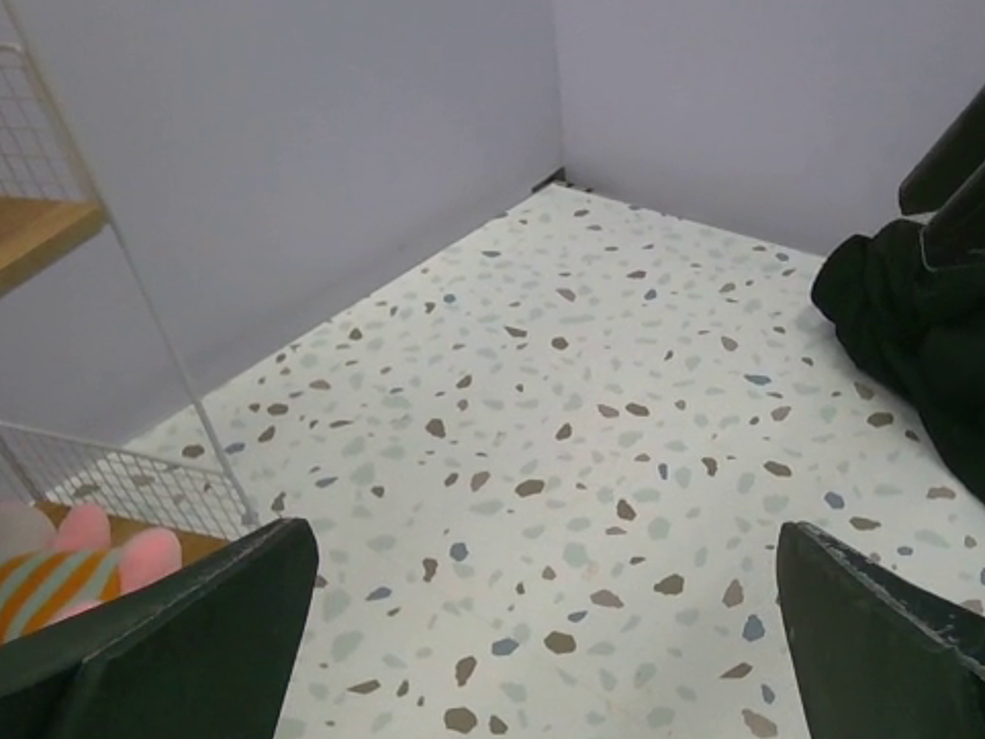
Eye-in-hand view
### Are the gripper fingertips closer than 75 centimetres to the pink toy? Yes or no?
yes

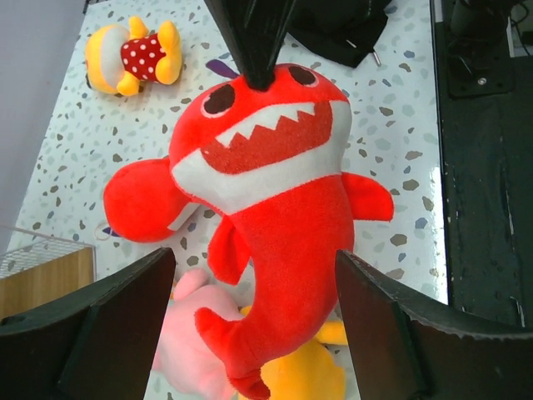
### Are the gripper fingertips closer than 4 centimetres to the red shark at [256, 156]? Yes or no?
no

